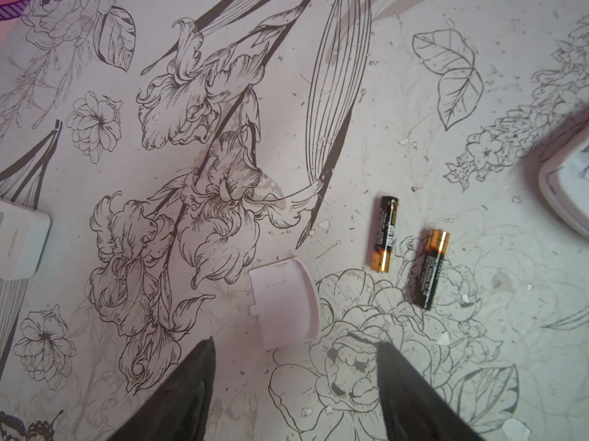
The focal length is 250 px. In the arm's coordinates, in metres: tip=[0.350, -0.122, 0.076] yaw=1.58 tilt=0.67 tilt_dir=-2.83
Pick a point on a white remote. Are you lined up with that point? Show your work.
White remote: at (0, 230)
Going straight down, the gripper lands at: (315, 321)
Error right in the picture ≈ -0.259 m
Error up in the picture ≈ 0.059 m
Picture right, in the arm's axes = (cos(yaw), sin(yaw)) = (cos(1.58), sin(1.58)) = (-0.009, 1.000)
Picture up, in the arm's axes = (-sin(yaw), cos(yaw)) = (-1.000, -0.009)
Move = error right × picture right + error up × picture up = -0.259 × (-0.009, 1.000) + 0.059 × (-1.000, -0.009) = (-0.057, -0.260) m
Goal = tip + move = (0.350, -0.122) + (-0.057, -0.260) = (0.293, -0.382) m
Length of the move = √((-0.057)² + (-0.260)²) = 0.266 m
Lined up (within 0.02 m)? 0.266 ≥ 0.02, so no
